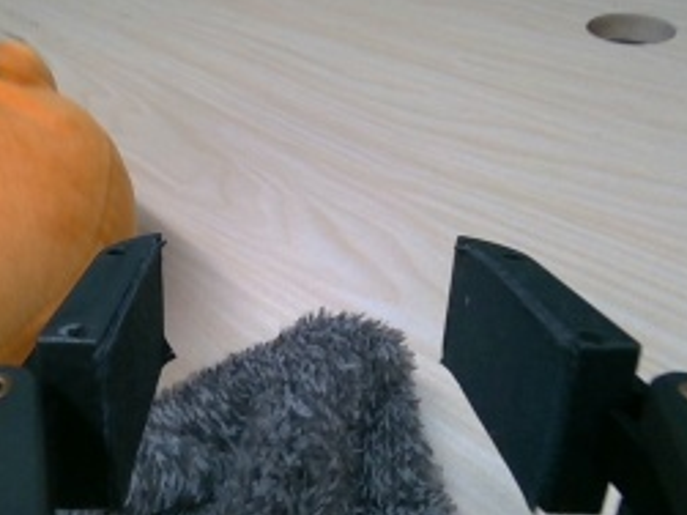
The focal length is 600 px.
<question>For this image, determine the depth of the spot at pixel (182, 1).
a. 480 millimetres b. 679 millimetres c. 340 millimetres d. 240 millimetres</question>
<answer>a</answer>
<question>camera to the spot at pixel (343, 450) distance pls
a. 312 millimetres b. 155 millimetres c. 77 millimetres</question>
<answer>b</answer>
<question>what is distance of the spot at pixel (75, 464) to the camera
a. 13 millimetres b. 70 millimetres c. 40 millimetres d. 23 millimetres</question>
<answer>b</answer>
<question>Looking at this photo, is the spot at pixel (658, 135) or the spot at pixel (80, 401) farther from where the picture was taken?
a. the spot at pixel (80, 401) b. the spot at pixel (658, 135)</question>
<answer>b</answer>
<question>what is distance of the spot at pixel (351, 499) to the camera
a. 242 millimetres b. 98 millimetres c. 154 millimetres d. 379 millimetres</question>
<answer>c</answer>
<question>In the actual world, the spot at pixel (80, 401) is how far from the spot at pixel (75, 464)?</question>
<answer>9 millimetres</answer>
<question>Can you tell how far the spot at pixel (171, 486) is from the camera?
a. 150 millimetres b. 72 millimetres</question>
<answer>a</answer>
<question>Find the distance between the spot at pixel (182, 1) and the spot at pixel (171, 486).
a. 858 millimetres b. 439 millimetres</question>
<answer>b</answer>
